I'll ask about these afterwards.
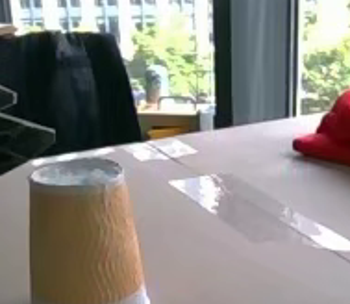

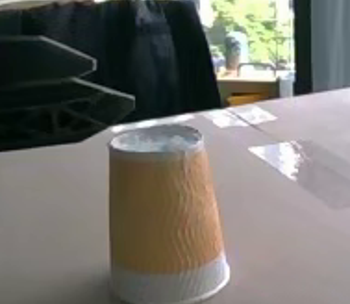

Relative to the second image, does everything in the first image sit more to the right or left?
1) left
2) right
1)
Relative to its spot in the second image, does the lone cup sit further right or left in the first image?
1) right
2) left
2)
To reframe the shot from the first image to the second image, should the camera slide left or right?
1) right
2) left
2)
